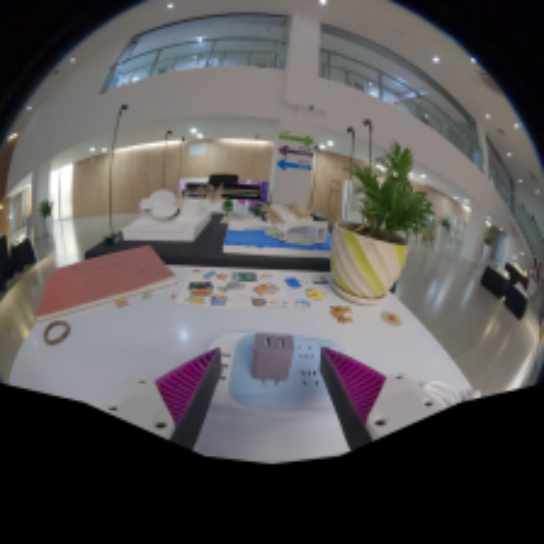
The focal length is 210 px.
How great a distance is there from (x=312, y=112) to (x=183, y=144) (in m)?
3.26

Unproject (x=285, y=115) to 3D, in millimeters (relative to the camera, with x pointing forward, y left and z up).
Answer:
(2749, -213, 2522)

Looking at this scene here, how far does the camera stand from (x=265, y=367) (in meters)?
0.20

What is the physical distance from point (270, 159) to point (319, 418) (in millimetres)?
5308

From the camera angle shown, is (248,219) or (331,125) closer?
(248,219)

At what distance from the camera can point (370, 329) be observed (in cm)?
35.9

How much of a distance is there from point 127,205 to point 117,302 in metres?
5.84

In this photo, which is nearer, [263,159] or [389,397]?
[389,397]

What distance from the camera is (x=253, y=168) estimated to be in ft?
15.48

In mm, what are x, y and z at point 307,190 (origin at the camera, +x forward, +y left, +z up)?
(3360, -587, 1351)

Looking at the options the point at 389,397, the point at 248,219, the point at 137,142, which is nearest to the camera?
the point at 389,397

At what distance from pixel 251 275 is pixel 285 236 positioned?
0.28m

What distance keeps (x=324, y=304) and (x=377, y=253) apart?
0.494 feet

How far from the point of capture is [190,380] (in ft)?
0.34

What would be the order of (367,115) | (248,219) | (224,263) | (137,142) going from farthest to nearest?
1. (137,142)
2. (367,115)
3. (248,219)
4. (224,263)

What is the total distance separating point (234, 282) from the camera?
47.3 centimetres

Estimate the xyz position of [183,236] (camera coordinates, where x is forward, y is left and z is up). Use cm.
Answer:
(77.6, 34.9, 13.5)

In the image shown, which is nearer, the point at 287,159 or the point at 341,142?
the point at 287,159

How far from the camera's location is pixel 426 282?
276.9 cm

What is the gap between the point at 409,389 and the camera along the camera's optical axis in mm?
76

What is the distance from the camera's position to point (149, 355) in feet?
0.80

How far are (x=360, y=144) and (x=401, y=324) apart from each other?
437.3cm

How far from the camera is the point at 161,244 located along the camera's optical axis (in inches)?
28.35
